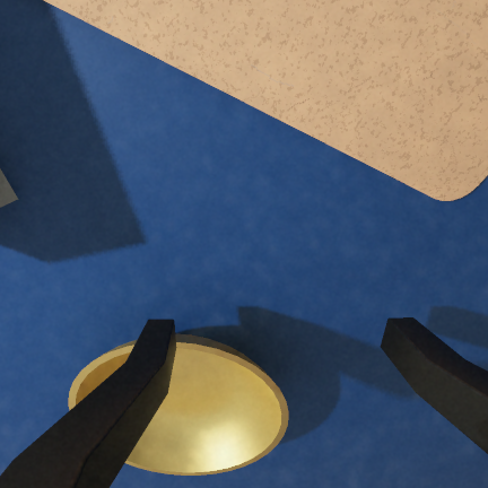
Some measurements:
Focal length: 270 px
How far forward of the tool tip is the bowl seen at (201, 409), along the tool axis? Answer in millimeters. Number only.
26
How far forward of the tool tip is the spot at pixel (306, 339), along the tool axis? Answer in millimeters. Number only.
24
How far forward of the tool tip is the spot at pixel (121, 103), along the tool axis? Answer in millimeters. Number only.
18
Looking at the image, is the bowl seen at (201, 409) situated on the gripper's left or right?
left
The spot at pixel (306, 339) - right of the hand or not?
yes
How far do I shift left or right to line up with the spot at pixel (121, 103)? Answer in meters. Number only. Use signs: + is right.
-0.051
